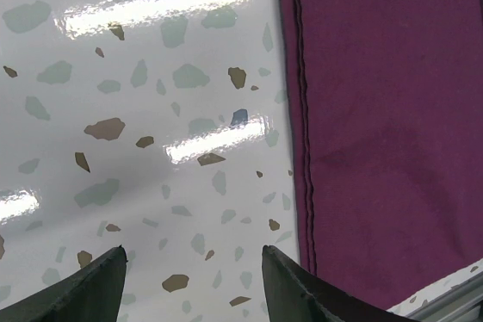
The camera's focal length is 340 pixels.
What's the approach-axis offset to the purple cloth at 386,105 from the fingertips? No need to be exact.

About 13 cm, forward only.

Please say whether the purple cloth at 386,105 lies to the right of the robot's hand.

yes

